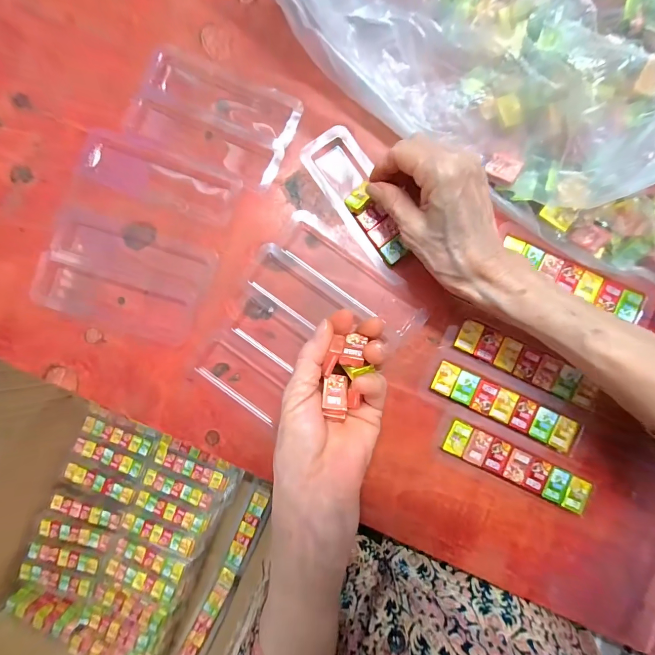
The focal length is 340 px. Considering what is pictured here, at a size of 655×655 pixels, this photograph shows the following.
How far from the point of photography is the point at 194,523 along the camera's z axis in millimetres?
557

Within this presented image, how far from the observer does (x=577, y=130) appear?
24.4cm

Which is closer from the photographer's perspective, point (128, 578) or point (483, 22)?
point (483, 22)

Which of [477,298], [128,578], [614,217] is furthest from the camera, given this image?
[128,578]

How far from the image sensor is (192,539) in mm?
560

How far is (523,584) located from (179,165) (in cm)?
45.1

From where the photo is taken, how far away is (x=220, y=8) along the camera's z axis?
29.8 cm

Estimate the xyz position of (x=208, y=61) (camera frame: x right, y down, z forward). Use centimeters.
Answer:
(-10.5, -23.4, 29.6)

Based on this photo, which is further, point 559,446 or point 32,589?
point 32,589

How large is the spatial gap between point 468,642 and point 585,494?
0.159m

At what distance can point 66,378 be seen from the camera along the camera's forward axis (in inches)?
11.42

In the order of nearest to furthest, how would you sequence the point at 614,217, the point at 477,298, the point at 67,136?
the point at 477,298 < the point at 614,217 < the point at 67,136

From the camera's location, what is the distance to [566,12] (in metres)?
0.231

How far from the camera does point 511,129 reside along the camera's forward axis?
0.274m

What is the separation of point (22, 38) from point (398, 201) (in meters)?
0.377

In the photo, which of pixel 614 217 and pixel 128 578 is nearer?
pixel 614 217

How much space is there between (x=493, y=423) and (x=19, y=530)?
29.45 inches

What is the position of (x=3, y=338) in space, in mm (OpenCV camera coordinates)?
(-285, 10, 296)

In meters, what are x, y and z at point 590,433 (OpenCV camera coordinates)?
(0.212, 0.085, 0.270)

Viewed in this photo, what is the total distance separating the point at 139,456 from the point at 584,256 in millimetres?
667

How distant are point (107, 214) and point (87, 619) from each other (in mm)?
662

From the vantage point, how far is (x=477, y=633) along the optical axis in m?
0.286

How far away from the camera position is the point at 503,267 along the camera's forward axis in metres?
0.218
